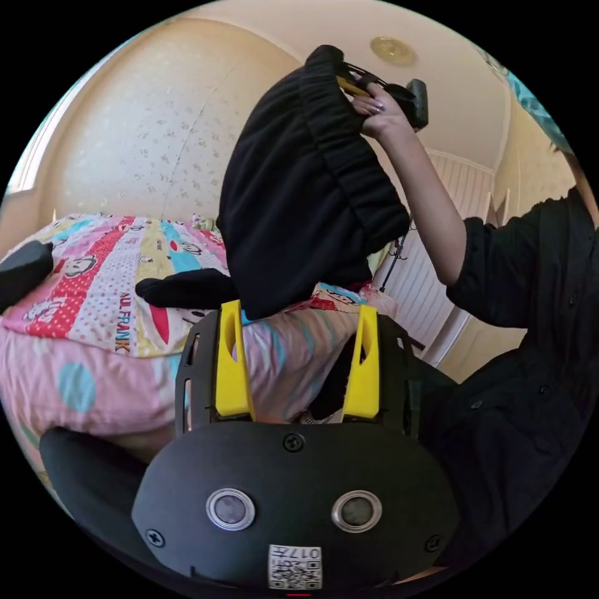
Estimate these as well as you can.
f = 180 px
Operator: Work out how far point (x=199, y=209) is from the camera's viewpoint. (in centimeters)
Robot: about 152.8 cm
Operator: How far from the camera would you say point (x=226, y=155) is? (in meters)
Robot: about 1.391 m
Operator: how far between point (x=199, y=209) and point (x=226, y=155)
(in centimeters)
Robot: about 67.6 cm
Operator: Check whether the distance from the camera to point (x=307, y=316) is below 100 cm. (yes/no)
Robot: yes
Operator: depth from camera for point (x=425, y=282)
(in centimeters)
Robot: about 248.8 cm
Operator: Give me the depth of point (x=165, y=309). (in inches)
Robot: about 12.4 in
